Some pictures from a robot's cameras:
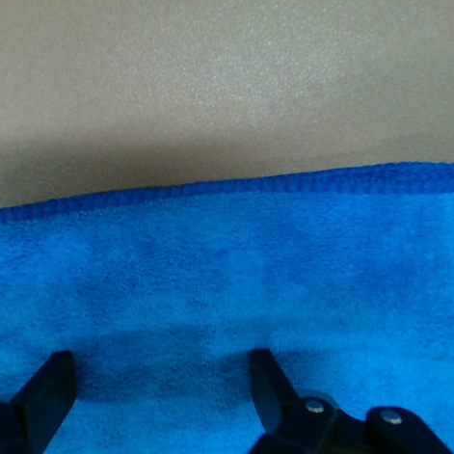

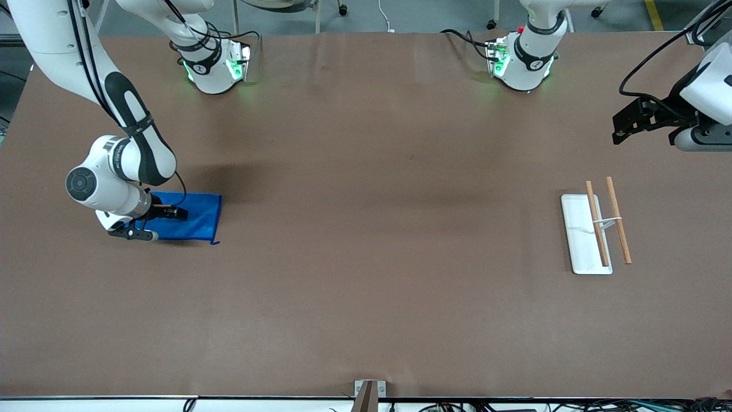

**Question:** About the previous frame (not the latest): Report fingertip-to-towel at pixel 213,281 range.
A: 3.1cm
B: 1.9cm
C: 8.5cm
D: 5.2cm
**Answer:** D

